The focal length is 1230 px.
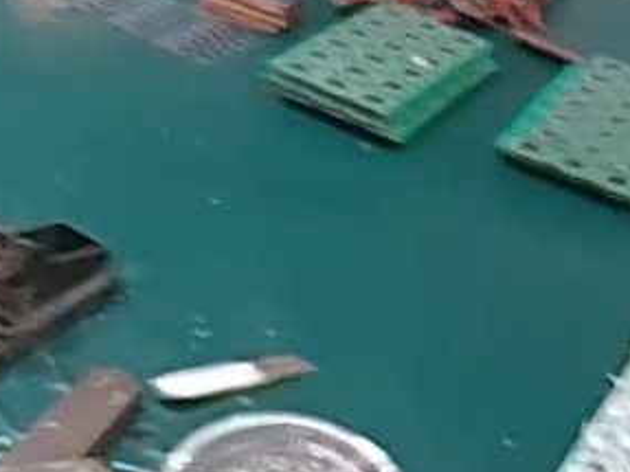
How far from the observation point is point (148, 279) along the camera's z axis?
0.842 meters

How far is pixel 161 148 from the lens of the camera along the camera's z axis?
97.6 cm

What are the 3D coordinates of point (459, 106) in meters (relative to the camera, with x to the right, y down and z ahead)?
(0.130, -0.116, 1.101)

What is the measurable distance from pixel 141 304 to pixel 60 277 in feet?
0.198

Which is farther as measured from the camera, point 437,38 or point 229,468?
point 437,38

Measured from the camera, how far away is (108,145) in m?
0.985

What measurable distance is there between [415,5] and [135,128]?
0.374m

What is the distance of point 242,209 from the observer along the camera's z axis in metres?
0.918

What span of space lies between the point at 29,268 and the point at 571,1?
0.894m

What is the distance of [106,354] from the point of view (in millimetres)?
793

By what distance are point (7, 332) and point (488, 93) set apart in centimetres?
54.4

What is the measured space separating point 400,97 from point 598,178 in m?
0.182

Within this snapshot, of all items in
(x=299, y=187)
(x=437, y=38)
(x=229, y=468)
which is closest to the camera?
(x=229, y=468)

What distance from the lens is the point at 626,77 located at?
1.154 meters

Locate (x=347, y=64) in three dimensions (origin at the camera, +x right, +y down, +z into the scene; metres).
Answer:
(0.029, -0.152, 1.089)

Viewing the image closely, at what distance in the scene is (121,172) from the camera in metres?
0.929

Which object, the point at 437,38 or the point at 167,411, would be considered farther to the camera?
the point at 437,38

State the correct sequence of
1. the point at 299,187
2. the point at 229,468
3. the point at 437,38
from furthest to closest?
the point at 437,38, the point at 299,187, the point at 229,468

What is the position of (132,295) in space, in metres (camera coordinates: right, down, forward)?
(-0.122, 0.040, 0.831)

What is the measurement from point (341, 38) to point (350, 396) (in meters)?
0.451

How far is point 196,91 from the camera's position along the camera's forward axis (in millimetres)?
1066

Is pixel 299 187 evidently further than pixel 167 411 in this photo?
Yes

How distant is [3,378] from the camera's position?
2.481ft
